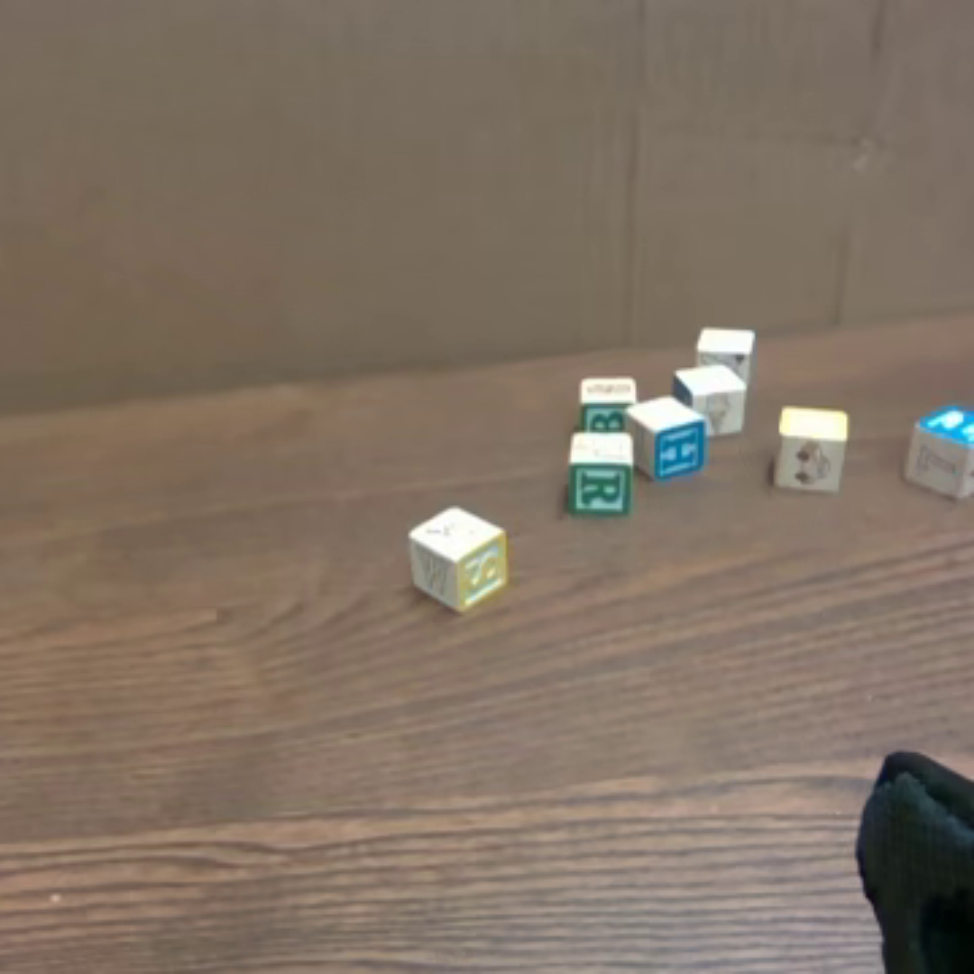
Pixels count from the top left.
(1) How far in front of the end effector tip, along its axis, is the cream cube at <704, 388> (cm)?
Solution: 39.0 cm
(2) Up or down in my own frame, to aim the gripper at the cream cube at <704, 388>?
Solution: Down
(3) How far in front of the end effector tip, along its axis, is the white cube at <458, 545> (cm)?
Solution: 25.9 cm
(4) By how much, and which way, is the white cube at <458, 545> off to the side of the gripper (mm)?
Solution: Right: 28 mm
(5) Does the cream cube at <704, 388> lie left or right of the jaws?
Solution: Right
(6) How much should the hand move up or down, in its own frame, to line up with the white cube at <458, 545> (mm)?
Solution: Down: 116 mm
